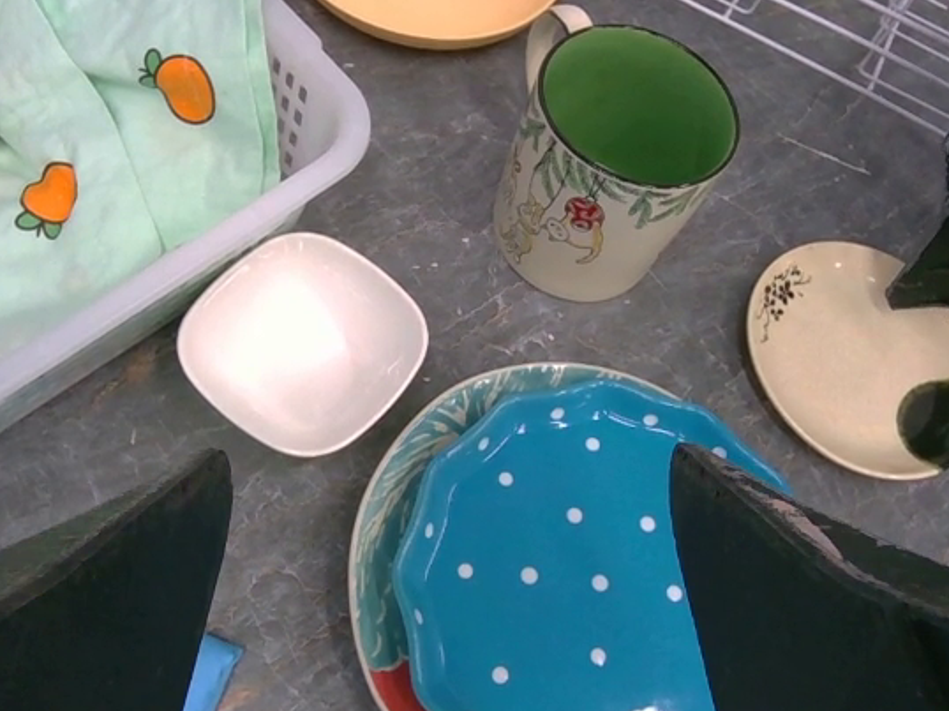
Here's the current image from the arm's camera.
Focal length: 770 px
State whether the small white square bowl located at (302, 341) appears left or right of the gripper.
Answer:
left
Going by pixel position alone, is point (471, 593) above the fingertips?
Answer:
no
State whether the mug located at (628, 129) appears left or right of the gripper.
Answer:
right
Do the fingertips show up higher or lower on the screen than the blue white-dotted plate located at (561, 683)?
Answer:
higher
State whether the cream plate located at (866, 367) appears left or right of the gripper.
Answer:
right
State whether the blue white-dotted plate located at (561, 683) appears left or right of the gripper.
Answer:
right
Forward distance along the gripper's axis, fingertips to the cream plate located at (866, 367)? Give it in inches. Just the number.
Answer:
8.1
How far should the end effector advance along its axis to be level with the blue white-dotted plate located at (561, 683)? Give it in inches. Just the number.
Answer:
0.9
